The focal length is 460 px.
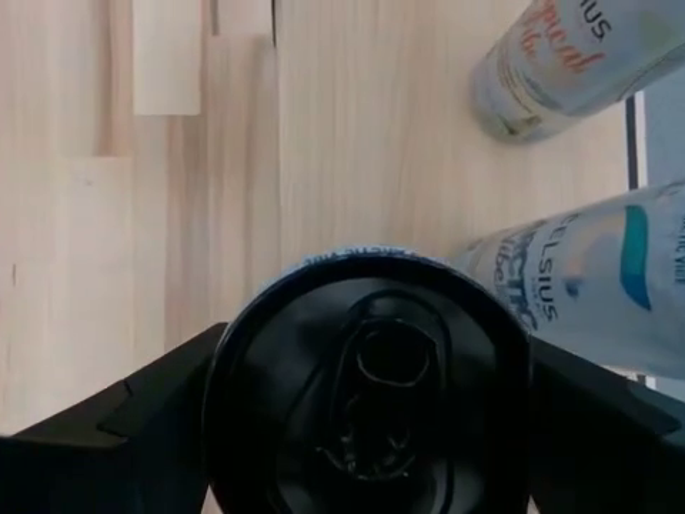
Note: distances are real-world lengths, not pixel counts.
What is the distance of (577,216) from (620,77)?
67 millimetres

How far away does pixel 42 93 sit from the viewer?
0.278 m

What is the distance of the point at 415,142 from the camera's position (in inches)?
10.07

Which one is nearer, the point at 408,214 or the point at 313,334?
the point at 313,334

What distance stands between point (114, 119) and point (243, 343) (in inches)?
10.22

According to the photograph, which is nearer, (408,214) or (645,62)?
(645,62)

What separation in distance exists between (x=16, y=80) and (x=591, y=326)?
33.5 centimetres

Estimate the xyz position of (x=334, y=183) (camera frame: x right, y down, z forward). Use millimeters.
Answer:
(-5, -40, 251)

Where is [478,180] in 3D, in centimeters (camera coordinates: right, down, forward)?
(7.4, -4.2, 25.8)

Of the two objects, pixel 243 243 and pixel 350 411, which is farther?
pixel 243 243

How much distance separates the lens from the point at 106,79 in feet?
0.927

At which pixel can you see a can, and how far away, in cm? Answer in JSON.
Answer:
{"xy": [366, 379], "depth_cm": 7.9}

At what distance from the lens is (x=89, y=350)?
0.274 m

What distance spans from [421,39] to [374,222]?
0.347 feet

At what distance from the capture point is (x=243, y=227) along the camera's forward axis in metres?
0.287

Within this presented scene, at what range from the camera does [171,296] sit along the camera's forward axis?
0.281 meters

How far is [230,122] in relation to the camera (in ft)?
0.950

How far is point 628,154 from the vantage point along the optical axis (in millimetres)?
268
